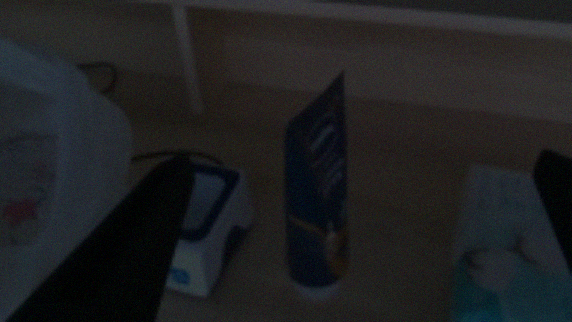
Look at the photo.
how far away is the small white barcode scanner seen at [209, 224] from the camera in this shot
Its depth is about 394 mm.
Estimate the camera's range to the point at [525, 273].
About 326 mm.
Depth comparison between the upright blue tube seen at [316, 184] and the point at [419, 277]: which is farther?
Probably the point at [419, 277].
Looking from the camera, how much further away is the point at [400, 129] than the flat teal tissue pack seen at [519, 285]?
Approximately 258 mm.
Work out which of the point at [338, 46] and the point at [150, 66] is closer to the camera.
The closer one is the point at [338, 46].
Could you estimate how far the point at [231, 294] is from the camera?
The point at [231, 294] sits about 390 mm away.
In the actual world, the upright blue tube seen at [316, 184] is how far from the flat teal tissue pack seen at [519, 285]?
The distance is about 180 mm.
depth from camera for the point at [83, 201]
431 mm.
